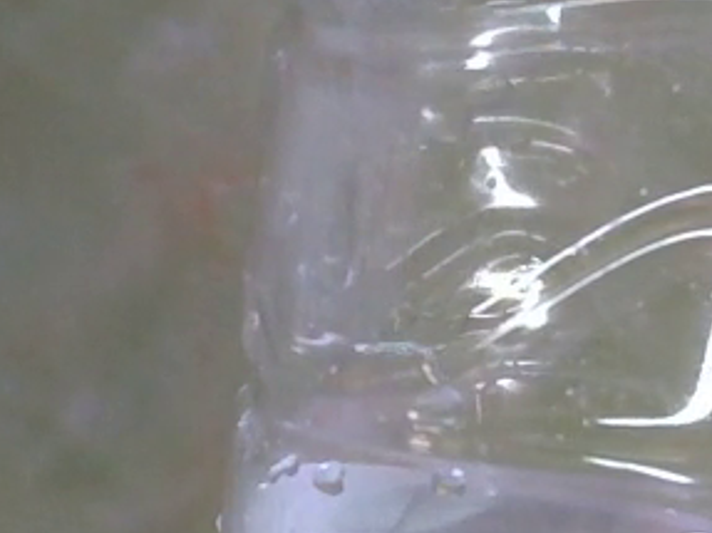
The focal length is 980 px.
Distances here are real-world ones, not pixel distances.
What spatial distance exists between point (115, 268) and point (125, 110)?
0.113ft

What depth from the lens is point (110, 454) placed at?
0.213m

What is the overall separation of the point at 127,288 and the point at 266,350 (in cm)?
3.2

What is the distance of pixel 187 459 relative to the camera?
0.212m

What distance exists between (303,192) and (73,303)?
0.054 metres

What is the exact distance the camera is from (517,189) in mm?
223

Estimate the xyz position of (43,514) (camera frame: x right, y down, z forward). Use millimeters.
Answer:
(-64, 52, 212)

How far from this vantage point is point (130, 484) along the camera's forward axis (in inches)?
8.34

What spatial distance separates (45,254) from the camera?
0.220 meters

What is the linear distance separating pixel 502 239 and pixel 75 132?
3.74 inches

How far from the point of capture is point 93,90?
22.4cm

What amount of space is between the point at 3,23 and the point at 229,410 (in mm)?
96

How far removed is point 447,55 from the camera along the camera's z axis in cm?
22.9

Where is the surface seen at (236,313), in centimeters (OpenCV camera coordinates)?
(-2.5, 1.0, 21.6)

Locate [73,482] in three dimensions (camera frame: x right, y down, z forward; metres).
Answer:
(-0.058, 0.045, 0.213)

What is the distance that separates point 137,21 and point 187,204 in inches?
1.65

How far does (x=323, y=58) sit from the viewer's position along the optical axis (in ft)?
0.739

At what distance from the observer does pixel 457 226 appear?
22.5cm
